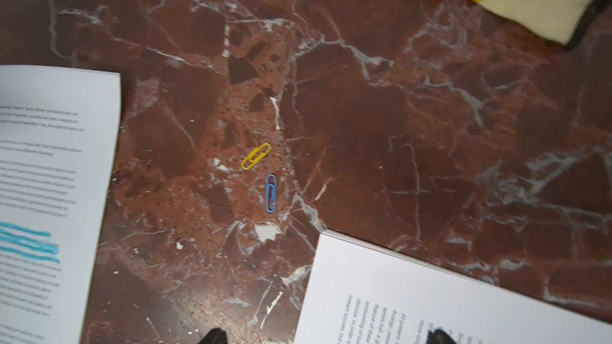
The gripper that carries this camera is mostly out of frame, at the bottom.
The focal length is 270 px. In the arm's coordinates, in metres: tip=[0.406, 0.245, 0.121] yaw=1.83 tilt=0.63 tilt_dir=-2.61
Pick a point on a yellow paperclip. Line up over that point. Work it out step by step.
Yellow paperclip: pixel (254, 157)
Going straight down, the gripper lands at: (354, 281)
Gap right in the picture ≈ -0.082 m
Gap up in the picture ≈ 0.090 m
Picture right, in the arm's axes = (cos(yaw), sin(yaw)) = (cos(1.83), sin(1.83)) = (-0.256, 0.967)
Picture up, in the arm's axes = (-sin(yaw), cos(yaw)) = (-0.967, -0.256)
Move = gap right × picture right + gap up × picture up = -0.082 × (-0.256, 0.967) + 0.090 × (-0.967, -0.256) = (-0.066, -0.102) m
Target = tip + move = (0.406, 0.245) + (-0.066, -0.102) = (0.340, 0.143) m
Length of the move = √((-0.066)² + (-0.102)²) = 0.121 m
Lined up before moving (within 0.02 m)? 0.121 ≥ 0.02, so no
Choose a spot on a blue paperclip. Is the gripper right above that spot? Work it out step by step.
Blue paperclip: pixel (273, 177)
Going straight down, the gripper lands at: (354, 281)
Gap right in the picture ≈ -0.065 m
Gap up in the picture ≈ 0.073 m
Picture right, in the arm's axes = (cos(yaw), sin(yaw)) = (cos(1.83), sin(1.83)) = (-0.256, 0.967)
Picture up, in the arm's axes = (-sin(yaw), cos(yaw)) = (-0.967, -0.256)
Move = gap right × picture right + gap up × picture up = -0.065 × (-0.256, 0.967) + 0.073 × (-0.967, -0.256) = (-0.054, -0.082) m
Target = tip + move = (0.406, 0.245) + (-0.054, -0.082) = (0.352, 0.163) m
Length of the move = √((-0.054)² + (-0.082)²) = 0.098 m
Lined up (within 0.02 m)? 0.098 ≥ 0.02, so no
